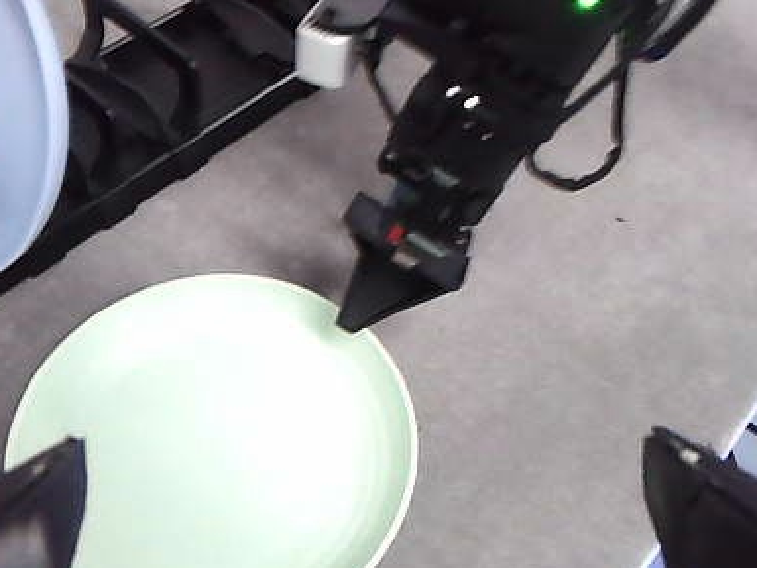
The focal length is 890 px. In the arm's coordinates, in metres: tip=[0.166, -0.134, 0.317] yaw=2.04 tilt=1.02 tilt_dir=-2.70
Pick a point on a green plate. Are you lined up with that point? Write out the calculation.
Green plate: at (248, 429)
Where the gripper would land if lowered vertically: below the picture
Offset right in the picture ≈ -0.049 m
Offset up in the picture ≈ 0.166 m
Picture right, in the arm's axes = (cos(yaw), sin(yaw)) = (cos(2.04), sin(2.04)) = (-0.452, 0.892)
Picture up, in the arm's axes = (-sin(yaw), cos(yaw)) = (-0.892, -0.452)
Move = offset right × picture right + offset up × picture up = -0.049 × (-0.452, 0.892) + 0.166 × (-0.892, -0.452) = (-0.126, -0.119) m
New position = tip + move = (0.166, -0.134) + (-0.126, -0.119) = (0.040, -0.253) m
Distance to move = √((-0.126)² + (-0.119)²) = 0.173 m
Lined up (within 0.02 m)? 0.173 ≥ 0.02, so no
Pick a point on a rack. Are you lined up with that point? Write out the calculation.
Rack: at (191, 79)
Where the gripper would land if lowered vertically: below the picture
Offset right in the picture ≈ -0.095 m
Offset up in the picture ≈ 0.364 m
Picture right, in the arm's axes = (cos(yaw), sin(yaw)) = (cos(2.04), sin(2.04)) = (-0.452, 0.892)
Picture up, in the arm's axes = (-sin(yaw), cos(yaw)) = (-0.892, -0.452)
Move = offset right × picture right + offset up × picture up = -0.095 × (-0.452, 0.892) + 0.364 × (-0.892, -0.452) = (-0.282, -0.249) m
New position = tip + move = (0.166, -0.134) + (-0.282, -0.249) = (-0.116, -0.383) m
Distance to move = √((-0.282)² + (-0.249)²) = 0.376 m
Lined up (within 0.02 m)? 0.376 ≥ 0.02, so no
